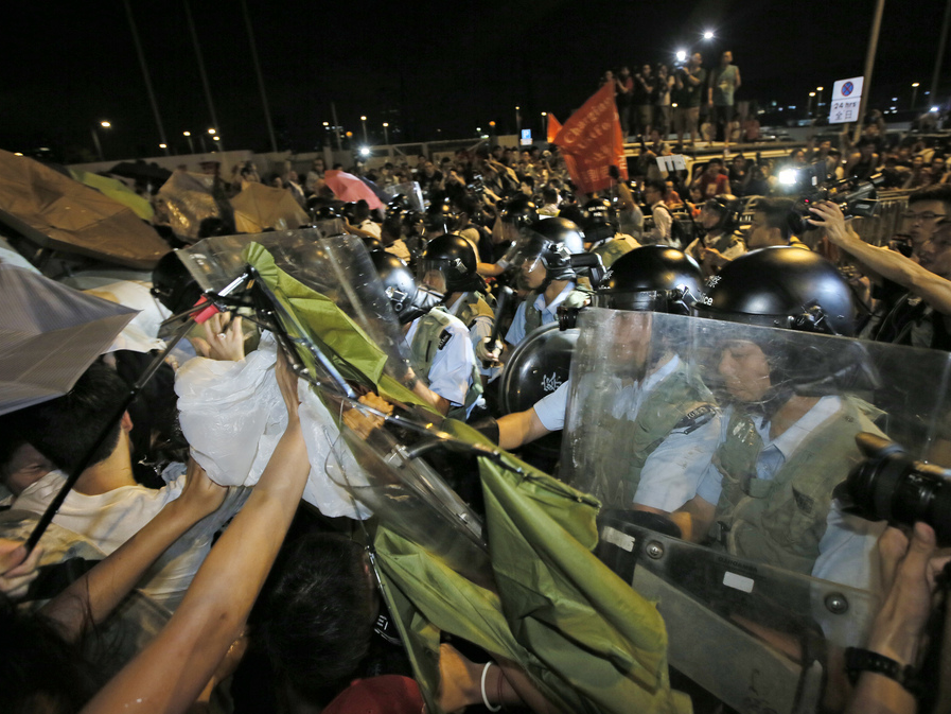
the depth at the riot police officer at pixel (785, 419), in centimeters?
125.3 cm from the camera.
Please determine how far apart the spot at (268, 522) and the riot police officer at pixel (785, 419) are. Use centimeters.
~106.6 cm
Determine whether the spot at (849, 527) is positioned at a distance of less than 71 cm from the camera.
No.
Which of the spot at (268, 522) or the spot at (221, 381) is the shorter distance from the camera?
The spot at (268, 522) is nearer the lens.
